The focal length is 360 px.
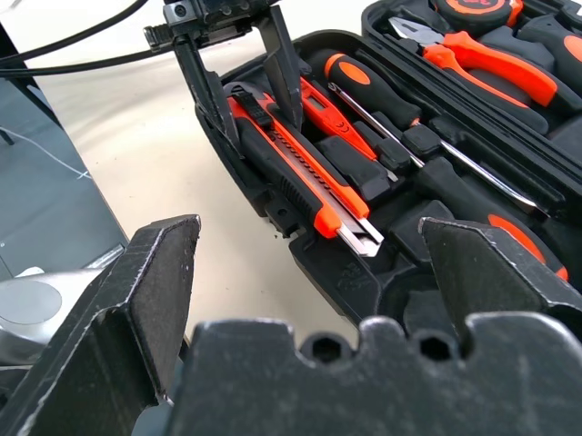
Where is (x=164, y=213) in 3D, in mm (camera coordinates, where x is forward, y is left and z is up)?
(233, 80, 1)

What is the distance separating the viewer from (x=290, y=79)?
21.3cm

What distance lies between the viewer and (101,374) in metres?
0.056

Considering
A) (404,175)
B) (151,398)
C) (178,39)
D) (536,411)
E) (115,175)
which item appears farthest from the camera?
(115,175)

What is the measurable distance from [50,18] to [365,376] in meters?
0.473

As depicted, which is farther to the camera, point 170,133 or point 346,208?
point 170,133

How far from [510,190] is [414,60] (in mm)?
113

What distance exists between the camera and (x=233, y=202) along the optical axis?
0.767ft

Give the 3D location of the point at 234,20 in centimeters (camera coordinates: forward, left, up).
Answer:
(19.1, 2.9, 10.3)

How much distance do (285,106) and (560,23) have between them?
22.0 cm

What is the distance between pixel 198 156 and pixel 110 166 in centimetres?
6.5

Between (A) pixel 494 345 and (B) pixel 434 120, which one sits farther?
(B) pixel 434 120

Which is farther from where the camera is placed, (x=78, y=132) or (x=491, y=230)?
(x=78, y=132)

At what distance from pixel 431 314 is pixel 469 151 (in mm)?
110

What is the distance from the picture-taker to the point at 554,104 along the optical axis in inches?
9.15

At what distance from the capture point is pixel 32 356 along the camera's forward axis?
0.318m

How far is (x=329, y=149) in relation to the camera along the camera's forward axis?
0.721ft

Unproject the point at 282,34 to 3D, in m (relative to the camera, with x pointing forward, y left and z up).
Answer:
(0.204, 0.003, 0.102)

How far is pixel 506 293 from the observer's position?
6.6cm

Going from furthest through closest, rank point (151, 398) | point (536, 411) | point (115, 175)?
1. point (115, 175)
2. point (151, 398)
3. point (536, 411)

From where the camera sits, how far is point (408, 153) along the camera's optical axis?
0.706ft

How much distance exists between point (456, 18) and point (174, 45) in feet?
0.717

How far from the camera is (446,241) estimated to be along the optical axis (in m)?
0.090
